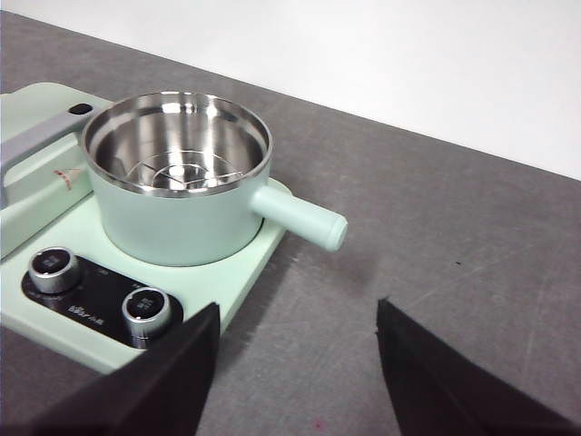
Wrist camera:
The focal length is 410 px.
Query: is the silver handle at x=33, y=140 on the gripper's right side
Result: no
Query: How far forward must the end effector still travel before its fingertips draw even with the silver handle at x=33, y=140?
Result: about 24 cm
